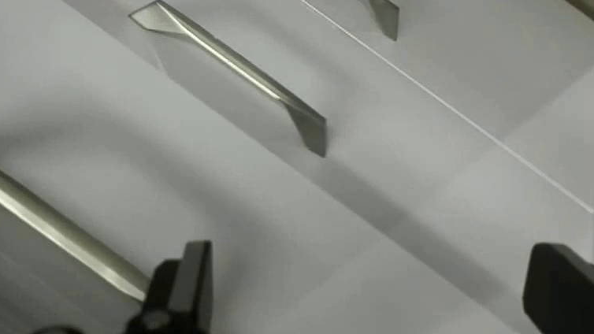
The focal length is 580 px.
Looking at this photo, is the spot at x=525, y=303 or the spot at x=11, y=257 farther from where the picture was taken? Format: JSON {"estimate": "spot at x=11, y=257"}
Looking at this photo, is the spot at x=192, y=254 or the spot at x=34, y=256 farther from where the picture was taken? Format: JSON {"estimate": "spot at x=34, y=256"}
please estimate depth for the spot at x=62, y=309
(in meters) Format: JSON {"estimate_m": 0.271}
